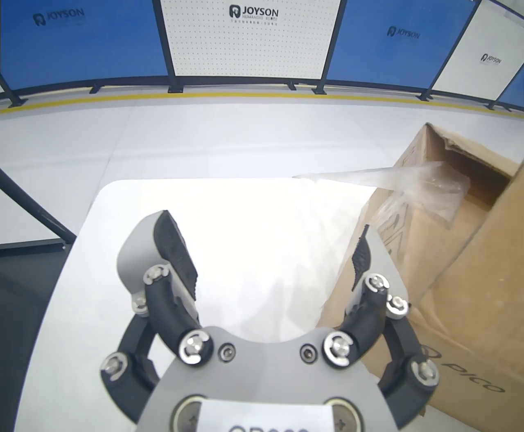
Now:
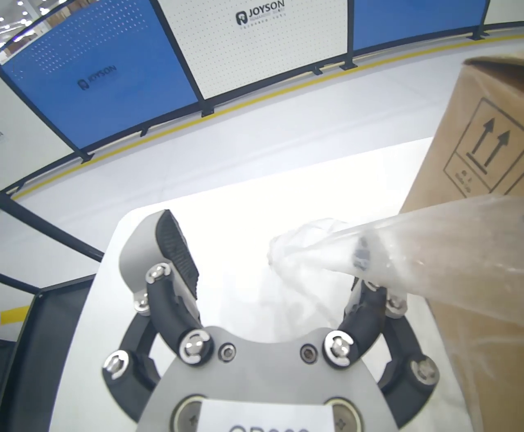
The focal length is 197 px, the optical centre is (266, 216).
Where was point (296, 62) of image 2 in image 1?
[275, 72]
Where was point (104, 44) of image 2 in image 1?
out of view
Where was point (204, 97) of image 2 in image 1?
[176, 74]
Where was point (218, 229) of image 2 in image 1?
[215, 215]
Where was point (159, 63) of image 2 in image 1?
[136, 23]
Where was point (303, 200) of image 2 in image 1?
[288, 204]
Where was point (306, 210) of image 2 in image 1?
[290, 212]
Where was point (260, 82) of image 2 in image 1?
[238, 79]
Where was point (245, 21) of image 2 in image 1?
[237, 15]
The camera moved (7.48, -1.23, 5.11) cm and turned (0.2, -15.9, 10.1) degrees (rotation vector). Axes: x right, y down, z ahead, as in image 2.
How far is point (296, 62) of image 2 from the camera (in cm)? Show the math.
In image 1: (275, 72)
Lens distortion: too large to triangulate
Depth by eye ≈ 178.5 cm
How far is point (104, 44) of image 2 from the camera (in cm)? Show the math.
In image 1: out of view, so can't triangulate
Depth by eye ≈ 136.5 cm
